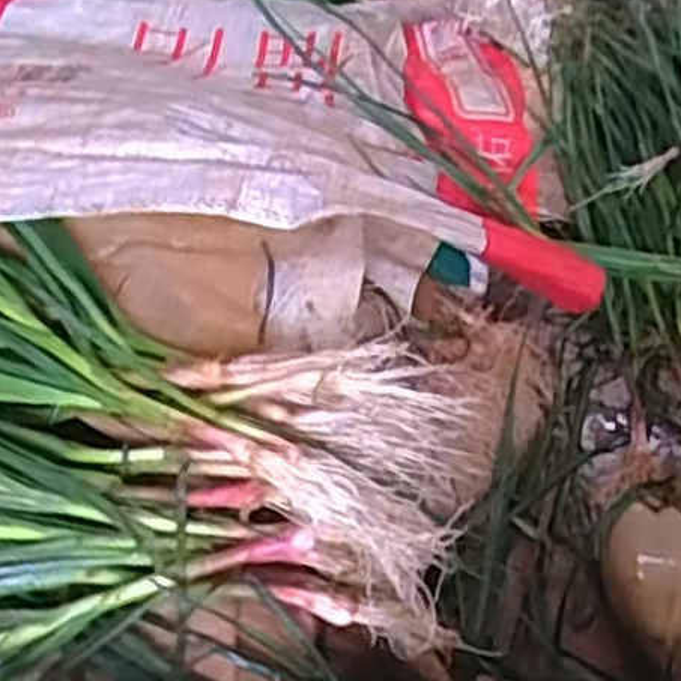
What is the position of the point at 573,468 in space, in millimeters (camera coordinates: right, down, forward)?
(191, 105, 838)

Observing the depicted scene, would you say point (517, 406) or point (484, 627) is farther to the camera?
point (517, 406)

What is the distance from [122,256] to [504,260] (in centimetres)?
26.9

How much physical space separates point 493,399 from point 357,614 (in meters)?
0.269

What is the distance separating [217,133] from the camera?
0.743m

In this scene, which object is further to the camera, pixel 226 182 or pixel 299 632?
pixel 226 182

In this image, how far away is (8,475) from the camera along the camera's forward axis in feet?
1.901

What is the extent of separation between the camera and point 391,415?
59.9cm

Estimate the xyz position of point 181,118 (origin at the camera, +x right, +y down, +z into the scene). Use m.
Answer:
(-0.112, -0.158, 0.744)

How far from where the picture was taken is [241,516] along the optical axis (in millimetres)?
581

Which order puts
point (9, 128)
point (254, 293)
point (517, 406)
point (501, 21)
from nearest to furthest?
point (254, 293)
point (9, 128)
point (517, 406)
point (501, 21)

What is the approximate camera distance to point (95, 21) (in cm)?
98.7

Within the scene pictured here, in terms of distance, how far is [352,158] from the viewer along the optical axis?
29.52 inches

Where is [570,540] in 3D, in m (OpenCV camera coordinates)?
(0.181, 0.157, 0.805)

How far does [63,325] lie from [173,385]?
82 millimetres

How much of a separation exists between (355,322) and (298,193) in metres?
0.097

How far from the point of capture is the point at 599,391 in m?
0.894

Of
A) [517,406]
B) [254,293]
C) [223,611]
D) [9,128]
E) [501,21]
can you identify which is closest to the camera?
[223,611]

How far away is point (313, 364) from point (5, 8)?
58.2cm

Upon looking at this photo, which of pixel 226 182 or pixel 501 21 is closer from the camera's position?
pixel 226 182

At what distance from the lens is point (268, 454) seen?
1.861 ft

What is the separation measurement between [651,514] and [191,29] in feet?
2.002

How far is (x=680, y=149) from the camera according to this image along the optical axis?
919mm
